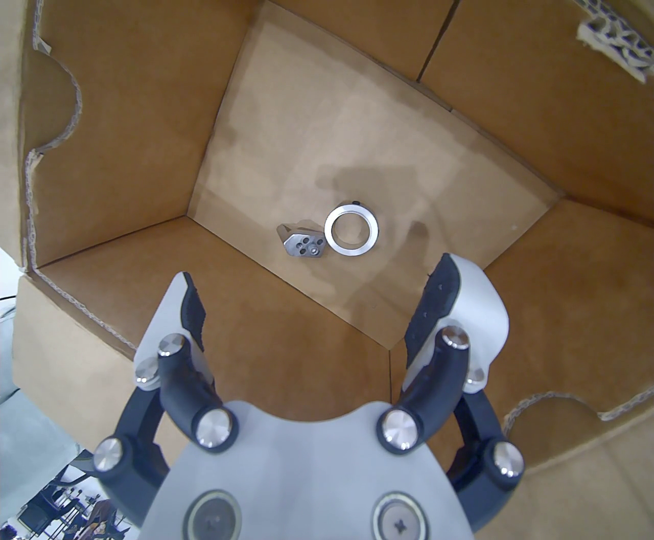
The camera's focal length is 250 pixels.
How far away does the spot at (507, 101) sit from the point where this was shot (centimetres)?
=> ~11.6 cm
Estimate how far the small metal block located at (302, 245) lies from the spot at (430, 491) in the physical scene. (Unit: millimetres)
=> ~207 mm
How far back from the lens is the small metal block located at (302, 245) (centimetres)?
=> ~24.1 cm
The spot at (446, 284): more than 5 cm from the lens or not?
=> yes
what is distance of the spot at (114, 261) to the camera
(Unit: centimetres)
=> ~19.4 cm
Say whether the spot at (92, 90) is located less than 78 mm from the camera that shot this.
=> no
